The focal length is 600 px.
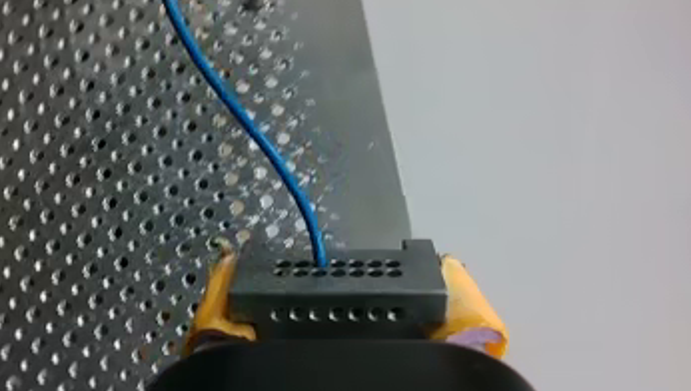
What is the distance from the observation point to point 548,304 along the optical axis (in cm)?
41.7

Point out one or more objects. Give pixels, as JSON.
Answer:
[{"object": "black connector", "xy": [342, 286]}, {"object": "blue cable", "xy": [232, 98]}]

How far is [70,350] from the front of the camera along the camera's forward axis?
0.382 metres

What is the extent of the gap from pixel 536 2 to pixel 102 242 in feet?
1.112

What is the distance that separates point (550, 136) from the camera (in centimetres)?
42.4

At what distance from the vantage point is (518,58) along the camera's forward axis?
1.396 ft

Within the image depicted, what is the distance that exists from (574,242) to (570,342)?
2.68 inches

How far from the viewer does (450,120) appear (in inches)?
16.47

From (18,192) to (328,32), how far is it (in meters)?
0.230

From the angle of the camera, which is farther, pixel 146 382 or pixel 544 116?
pixel 544 116

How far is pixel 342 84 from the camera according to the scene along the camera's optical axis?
411 mm

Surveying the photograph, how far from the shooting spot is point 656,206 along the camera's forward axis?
0.428 meters

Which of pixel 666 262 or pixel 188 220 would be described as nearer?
pixel 188 220

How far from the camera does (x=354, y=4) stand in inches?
16.39

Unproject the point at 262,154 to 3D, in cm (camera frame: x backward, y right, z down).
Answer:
(-40.3, -5.6, -2.8)

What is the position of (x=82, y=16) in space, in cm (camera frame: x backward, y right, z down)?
(-39.8, -17.5, -11.9)

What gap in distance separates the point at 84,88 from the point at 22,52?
0.045 meters
